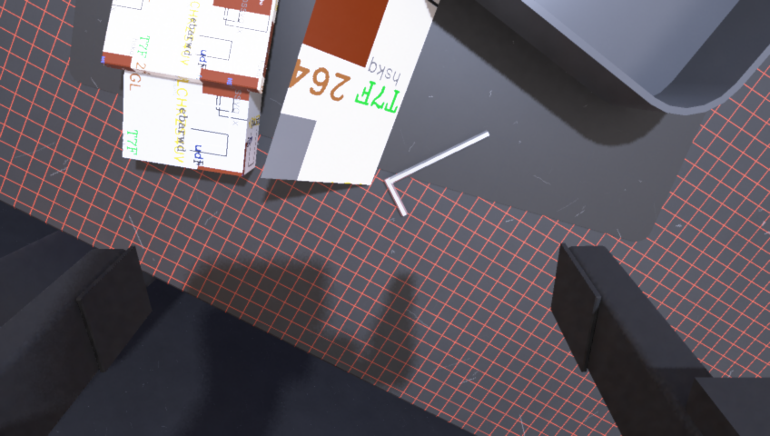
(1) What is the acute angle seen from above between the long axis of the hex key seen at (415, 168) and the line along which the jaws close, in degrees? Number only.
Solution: 26
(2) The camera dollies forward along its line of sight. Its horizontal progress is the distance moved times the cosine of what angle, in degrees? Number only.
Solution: 74
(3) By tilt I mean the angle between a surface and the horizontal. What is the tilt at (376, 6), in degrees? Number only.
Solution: 53
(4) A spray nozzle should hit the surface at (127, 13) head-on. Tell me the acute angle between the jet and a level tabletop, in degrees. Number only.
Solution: 70
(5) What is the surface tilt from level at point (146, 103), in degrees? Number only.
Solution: 0
